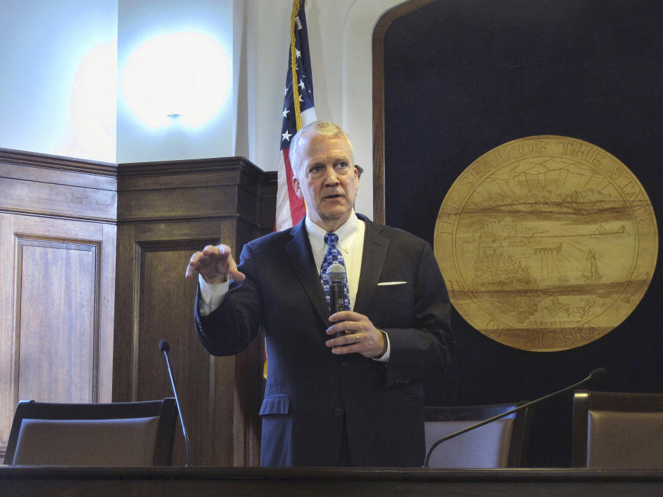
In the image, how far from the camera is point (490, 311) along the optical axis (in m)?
4.06

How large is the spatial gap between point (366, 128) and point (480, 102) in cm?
65

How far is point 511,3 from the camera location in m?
4.30

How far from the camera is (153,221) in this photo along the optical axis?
422cm

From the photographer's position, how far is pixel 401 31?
176 inches

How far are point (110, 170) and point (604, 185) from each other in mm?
2632

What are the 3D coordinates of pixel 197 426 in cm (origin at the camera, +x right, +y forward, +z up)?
(-69, 403, -92)

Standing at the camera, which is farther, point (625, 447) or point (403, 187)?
point (403, 187)

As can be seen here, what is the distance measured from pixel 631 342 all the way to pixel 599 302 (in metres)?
0.25

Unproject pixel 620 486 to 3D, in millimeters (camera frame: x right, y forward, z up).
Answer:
(444, 1200, -366)

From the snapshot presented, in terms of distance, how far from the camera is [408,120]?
14.3ft

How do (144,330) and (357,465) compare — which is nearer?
(357,465)

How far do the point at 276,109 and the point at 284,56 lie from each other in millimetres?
341

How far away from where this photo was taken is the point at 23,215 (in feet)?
13.3

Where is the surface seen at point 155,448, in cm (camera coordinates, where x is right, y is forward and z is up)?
(-51, 225, -58)

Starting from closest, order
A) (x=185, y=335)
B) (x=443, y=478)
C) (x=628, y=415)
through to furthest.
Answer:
1. (x=443, y=478)
2. (x=628, y=415)
3. (x=185, y=335)

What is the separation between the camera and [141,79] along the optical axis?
455 centimetres

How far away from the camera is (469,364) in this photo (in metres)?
4.05

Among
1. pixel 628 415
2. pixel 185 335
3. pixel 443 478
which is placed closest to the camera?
pixel 443 478

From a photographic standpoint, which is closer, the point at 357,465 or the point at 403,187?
the point at 357,465

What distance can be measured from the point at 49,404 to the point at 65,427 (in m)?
0.12

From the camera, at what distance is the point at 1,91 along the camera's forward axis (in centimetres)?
416

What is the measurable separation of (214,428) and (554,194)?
212 centimetres
